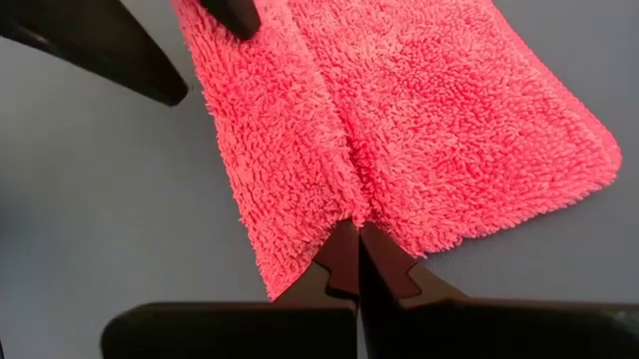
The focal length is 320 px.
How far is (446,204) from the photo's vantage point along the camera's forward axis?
12.1 centimetres

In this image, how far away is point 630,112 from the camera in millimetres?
122

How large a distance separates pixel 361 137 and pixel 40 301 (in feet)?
0.475

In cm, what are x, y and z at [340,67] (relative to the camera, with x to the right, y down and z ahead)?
(0.9, -4.9, 14.0)

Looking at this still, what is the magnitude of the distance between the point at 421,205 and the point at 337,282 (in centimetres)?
6.7

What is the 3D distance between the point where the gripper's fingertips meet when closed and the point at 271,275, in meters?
0.031

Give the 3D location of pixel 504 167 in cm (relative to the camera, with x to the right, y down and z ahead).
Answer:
(7.0, -0.5, 12.2)

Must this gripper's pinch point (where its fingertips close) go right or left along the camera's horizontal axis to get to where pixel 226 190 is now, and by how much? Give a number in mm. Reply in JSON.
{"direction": "left", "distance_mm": 49}

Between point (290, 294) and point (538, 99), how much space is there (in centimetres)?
12.5

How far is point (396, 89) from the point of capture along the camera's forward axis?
13.5 cm

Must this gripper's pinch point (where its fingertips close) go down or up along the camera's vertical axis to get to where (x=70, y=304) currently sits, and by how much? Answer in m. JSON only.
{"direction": "down", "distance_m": 0.031}

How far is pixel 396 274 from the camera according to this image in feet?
0.223

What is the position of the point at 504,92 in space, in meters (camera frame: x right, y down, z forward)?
(0.074, -0.035, 0.129)

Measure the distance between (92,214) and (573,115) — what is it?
0.649 ft

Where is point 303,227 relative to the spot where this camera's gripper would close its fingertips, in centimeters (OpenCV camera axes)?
(-1.7, -0.2, 0.5)

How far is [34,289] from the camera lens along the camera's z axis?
130mm

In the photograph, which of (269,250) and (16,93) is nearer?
(269,250)

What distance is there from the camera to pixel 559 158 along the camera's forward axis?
0.119m

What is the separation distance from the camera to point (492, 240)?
118mm

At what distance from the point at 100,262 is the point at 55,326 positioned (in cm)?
2.8

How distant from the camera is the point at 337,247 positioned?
0.082 metres

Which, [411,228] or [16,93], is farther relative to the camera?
[16,93]

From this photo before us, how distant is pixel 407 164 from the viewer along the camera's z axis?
0.413 feet

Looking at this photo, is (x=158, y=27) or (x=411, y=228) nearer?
(x=411, y=228)

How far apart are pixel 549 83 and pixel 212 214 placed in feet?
0.474
